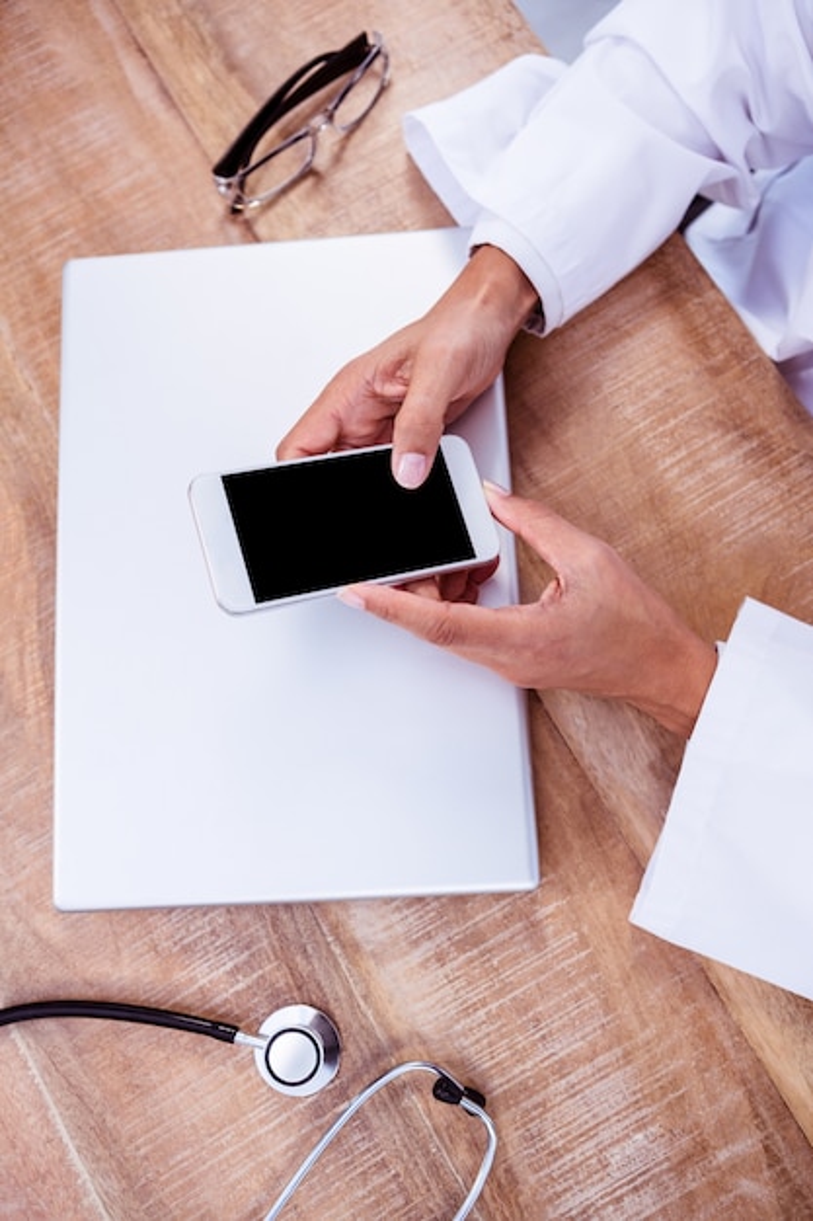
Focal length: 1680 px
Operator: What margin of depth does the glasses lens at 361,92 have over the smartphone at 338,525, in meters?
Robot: 0.139 m.
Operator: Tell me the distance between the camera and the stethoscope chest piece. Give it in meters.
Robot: About 0.841 m.
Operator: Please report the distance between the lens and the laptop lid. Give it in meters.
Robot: 0.838 m, roughly.
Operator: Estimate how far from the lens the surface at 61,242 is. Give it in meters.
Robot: It's 0.937 m away.
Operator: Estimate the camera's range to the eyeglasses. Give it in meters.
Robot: That's 0.942 m.
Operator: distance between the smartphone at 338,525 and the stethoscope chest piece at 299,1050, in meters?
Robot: Estimated: 0.264 m.
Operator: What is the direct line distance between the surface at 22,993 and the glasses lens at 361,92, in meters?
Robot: Roughly 0.526 m.
